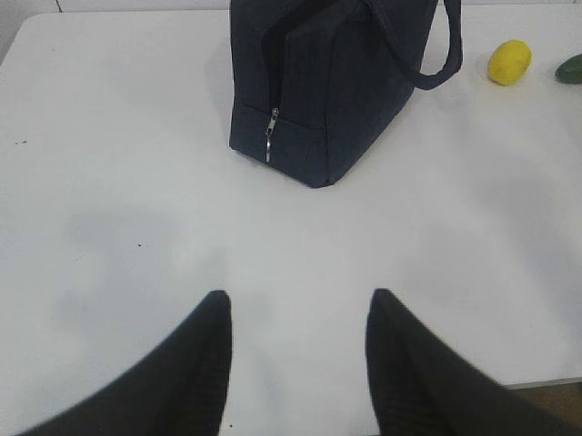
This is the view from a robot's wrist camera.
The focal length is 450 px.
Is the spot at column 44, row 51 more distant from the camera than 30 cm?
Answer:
yep
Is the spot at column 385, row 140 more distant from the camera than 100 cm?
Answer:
nope
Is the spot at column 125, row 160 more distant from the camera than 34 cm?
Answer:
yep
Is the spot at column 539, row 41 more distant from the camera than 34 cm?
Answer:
yep
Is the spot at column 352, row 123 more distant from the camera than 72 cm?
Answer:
nope
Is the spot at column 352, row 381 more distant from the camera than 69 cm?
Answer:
nope
